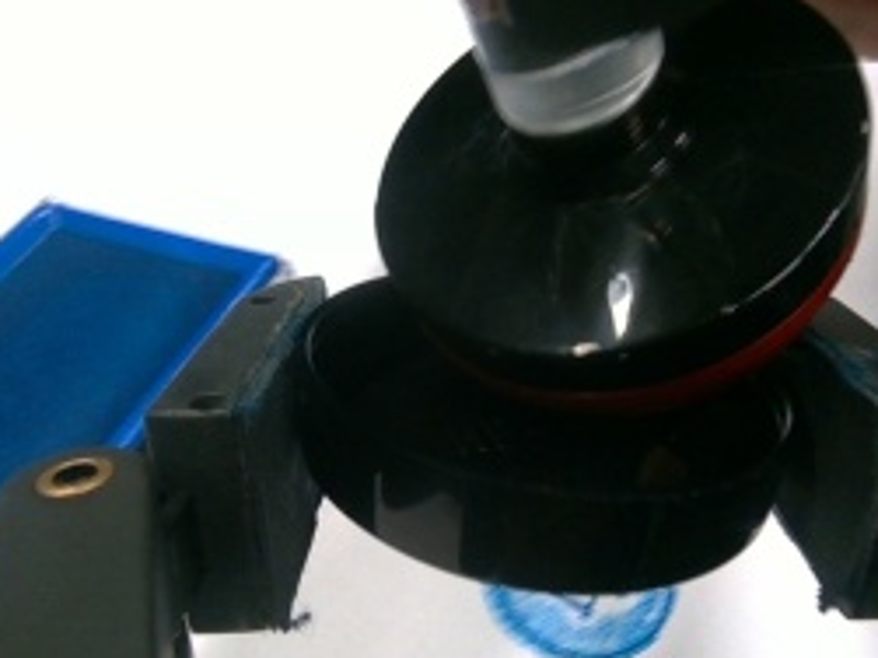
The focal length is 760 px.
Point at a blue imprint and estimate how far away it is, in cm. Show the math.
Position in the image: (578, 628)
Opposite edges: (501, 624), (662, 627)
Apparent size = √((662 - 501)² + (627 - 624)²) = 161 px
Actual size ≈ 3.5 cm
Distance = focal length · actual size / apparent size = 760 · 3.5 / 161 = 16.5 cm
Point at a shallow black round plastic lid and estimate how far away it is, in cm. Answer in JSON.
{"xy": [613, 257], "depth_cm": 7.9}
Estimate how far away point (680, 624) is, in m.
0.163
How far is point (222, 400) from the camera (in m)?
0.075
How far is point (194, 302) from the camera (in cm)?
20.8
